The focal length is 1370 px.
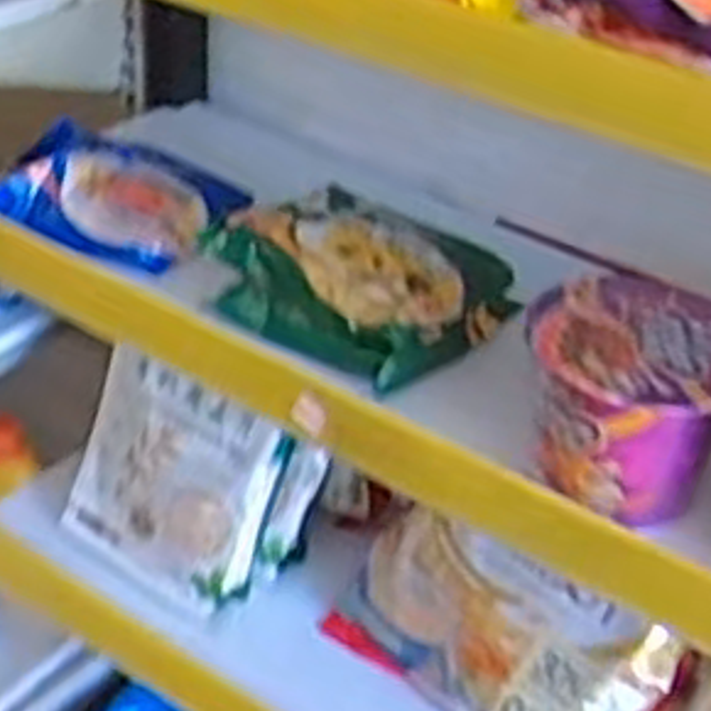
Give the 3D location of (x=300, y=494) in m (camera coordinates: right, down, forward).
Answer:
(-0.048, 0.121, 1.219)

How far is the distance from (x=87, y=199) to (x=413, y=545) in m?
0.394

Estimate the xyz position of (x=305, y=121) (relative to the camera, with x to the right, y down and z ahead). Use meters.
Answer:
(-0.045, -0.208, 1.209)

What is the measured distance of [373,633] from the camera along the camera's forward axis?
1161 mm

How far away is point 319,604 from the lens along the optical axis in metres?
1.220

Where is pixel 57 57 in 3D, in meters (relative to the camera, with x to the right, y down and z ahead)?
(-0.258, -0.258, 1.178)

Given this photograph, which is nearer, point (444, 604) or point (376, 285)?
point (376, 285)

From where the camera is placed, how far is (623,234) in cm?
110.2

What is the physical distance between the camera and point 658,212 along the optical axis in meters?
1.087

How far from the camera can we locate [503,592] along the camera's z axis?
43.34 inches

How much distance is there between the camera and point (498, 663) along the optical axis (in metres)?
1.085

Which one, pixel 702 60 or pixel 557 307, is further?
pixel 557 307

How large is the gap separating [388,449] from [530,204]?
0.352 meters

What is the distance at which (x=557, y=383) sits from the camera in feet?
2.516

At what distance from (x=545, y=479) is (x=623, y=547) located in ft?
0.217

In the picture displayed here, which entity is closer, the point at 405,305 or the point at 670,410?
the point at 670,410

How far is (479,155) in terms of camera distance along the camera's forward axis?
1.141m

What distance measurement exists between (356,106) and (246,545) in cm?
38.4

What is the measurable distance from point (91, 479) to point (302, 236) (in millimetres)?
399

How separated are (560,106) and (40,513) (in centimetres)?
74.7

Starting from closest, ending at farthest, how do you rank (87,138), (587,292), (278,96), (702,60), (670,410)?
(702,60) < (670,410) < (587,292) < (87,138) < (278,96)

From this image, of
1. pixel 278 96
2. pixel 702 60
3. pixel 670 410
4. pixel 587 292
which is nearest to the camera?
pixel 702 60

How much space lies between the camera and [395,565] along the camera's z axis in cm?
115.5
